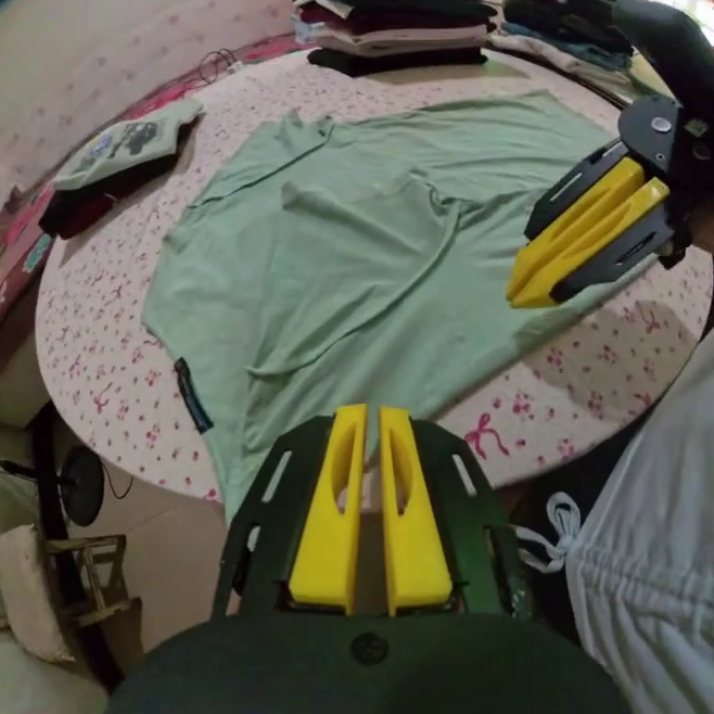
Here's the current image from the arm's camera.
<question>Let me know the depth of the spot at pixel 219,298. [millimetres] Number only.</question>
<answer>294</answer>
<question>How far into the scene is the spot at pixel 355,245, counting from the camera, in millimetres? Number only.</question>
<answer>296</answer>
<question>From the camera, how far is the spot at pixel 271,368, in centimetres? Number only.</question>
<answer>24.8</answer>
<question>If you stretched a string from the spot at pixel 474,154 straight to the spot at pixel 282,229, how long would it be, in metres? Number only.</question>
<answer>0.270</answer>
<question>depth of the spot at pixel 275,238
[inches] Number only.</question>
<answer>12.5</answer>
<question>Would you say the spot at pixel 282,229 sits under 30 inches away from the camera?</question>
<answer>yes</answer>
